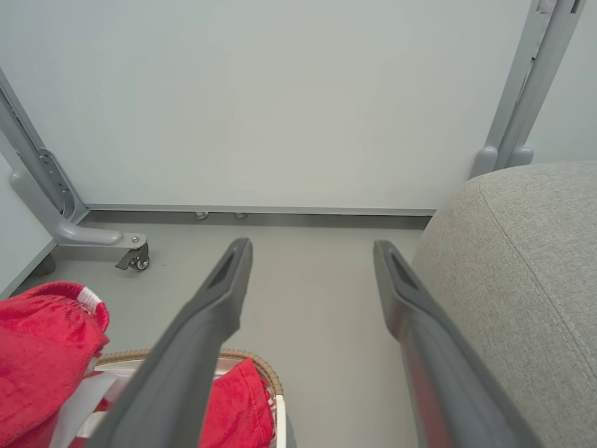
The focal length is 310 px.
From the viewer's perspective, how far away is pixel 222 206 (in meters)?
0.751

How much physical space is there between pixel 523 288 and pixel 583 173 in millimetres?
165

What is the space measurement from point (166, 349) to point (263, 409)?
33.4 centimetres

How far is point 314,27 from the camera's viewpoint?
0.490m

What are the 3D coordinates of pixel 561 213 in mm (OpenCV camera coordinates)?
(237, -10, 267)

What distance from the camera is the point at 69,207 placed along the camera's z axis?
760 mm

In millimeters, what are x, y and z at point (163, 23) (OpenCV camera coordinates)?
(-226, -338, 503)

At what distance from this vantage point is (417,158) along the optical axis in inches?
24.43

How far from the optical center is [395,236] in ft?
2.444

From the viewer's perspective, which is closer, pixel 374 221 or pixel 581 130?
pixel 581 130

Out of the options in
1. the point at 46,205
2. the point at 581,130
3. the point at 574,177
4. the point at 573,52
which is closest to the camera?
the point at 574,177

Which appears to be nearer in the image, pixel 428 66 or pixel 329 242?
pixel 428 66

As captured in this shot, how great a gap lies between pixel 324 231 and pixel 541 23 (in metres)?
0.558

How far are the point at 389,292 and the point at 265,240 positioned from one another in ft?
2.246

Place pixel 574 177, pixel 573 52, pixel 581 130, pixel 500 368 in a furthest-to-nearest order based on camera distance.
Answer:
pixel 581 130 → pixel 573 52 → pixel 574 177 → pixel 500 368

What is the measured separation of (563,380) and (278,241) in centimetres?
60.9

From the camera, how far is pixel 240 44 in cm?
51.5

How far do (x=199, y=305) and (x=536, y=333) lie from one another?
0.252 m

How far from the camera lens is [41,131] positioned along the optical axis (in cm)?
65.7

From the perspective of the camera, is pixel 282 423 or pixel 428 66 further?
pixel 428 66

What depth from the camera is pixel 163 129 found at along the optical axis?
2.068 ft

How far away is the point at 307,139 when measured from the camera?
0.618 m

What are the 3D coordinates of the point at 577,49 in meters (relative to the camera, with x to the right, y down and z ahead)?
(0.453, -0.284, 0.467)
